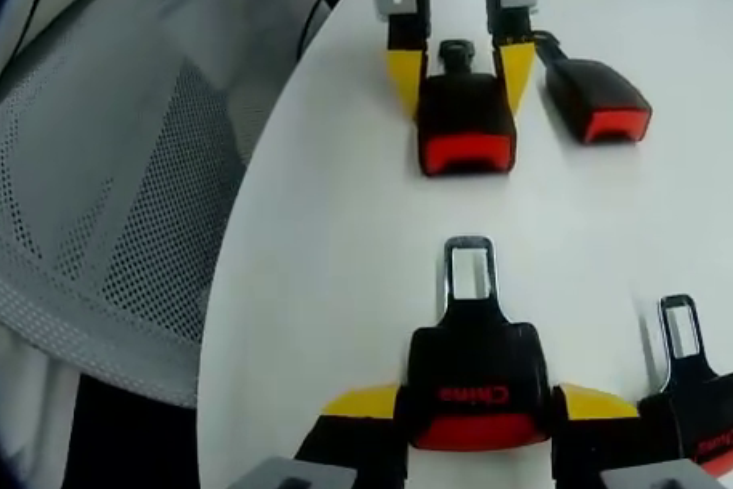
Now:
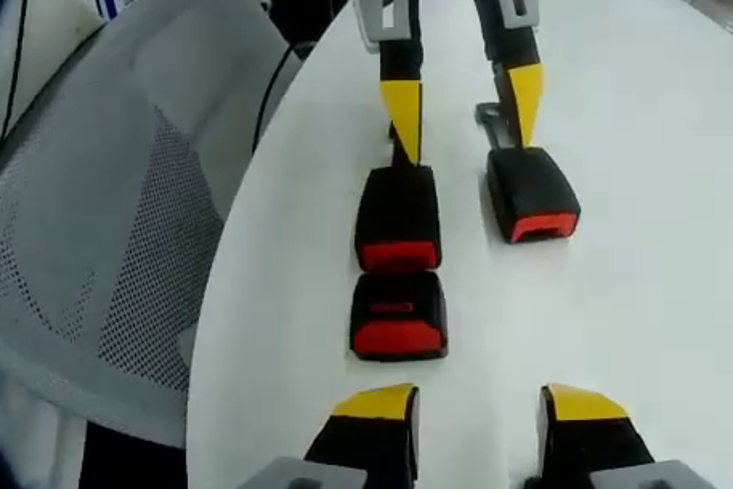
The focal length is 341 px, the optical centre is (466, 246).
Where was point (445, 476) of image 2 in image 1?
hidden
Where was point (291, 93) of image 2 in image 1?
[322, 32]
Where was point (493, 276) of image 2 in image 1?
[569, 176]
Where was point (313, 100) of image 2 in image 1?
[347, 35]
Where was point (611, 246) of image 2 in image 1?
[677, 158]
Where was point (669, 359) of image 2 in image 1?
out of view
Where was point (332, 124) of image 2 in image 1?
[372, 51]
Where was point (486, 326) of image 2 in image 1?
[571, 224]
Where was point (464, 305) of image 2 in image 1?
[543, 203]
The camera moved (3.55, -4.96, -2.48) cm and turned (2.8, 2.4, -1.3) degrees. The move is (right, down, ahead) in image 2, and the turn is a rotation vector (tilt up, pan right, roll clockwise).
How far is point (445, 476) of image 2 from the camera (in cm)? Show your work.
Match in image 1: hidden, so can't triangulate
Depth by eye ≈ 14.9 cm
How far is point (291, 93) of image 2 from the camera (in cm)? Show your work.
Match in image 1: (322, 32)
Lens distortion: too large to triangulate
Depth by eye ≈ 32.6 cm
